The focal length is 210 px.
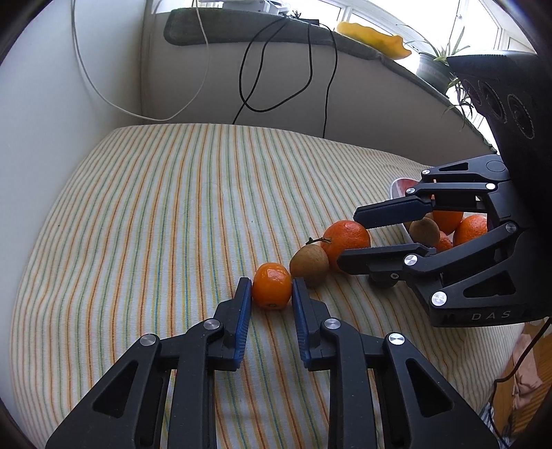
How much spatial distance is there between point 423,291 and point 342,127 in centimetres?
45.8

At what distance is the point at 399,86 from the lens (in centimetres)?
35.3

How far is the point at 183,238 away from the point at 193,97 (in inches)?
12.88

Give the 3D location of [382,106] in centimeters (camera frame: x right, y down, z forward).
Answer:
(26.5, -29.5, 39.5)

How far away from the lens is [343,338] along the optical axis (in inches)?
2.70

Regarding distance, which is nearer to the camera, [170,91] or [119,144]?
[119,144]

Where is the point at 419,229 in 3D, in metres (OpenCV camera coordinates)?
(0.113, 0.000, 0.134)

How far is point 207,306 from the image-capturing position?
11.2 cm

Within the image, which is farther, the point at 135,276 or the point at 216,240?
the point at 216,240

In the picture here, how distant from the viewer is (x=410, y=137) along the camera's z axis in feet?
1.545

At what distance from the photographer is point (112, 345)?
0.263 ft

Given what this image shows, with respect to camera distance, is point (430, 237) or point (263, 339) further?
point (430, 237)

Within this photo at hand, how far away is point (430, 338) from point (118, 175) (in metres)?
0.315

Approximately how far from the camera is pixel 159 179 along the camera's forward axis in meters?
0.172

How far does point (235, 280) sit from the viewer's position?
0.128 meters

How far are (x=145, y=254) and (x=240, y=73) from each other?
34.4 cm

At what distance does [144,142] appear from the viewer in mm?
206

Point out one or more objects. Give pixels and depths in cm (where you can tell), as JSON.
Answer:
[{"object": "striped cloth", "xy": [155, 214], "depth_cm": 14.6}, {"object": "potted plant", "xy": [435, 66]}, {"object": "larger orange", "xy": [345, 238], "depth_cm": 13.5}, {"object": "brown kiwi", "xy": [309, 264], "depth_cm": 12.9}]
